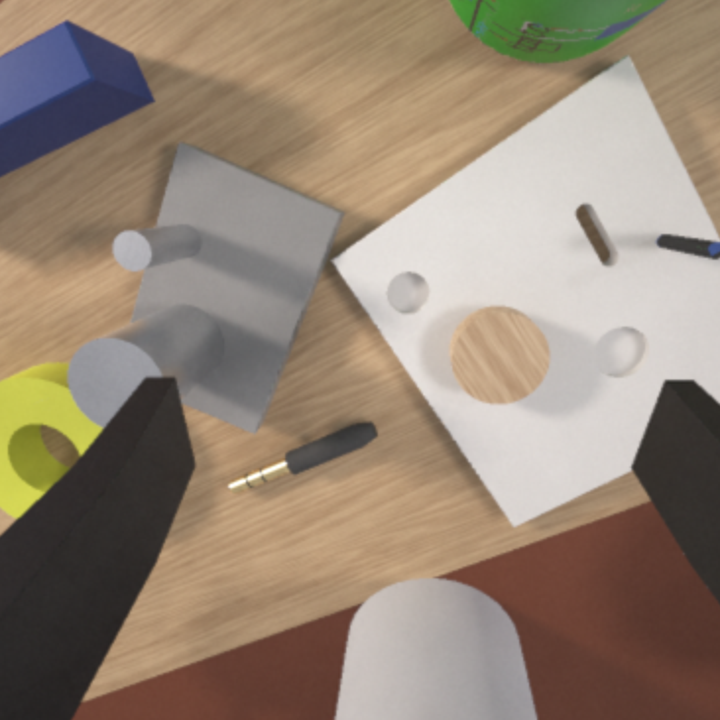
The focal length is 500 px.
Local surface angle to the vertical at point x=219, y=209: 90°
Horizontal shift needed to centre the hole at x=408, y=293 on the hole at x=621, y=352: 80 mm
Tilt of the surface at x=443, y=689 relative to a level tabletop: 90°
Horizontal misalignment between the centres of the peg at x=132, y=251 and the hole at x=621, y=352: 162 mm
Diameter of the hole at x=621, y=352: 19 mm
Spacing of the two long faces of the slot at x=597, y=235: 6 mm
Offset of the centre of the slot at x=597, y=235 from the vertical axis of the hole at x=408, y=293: 67 mm
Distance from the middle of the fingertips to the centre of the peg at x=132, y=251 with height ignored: 88 mm
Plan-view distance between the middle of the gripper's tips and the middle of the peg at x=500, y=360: 31 mm
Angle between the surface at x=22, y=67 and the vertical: 90°
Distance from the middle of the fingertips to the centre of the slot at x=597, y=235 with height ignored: 67 mm
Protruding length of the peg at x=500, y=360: 12 mm
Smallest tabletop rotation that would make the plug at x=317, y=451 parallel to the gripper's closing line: 27°
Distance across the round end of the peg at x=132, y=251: 12 mm
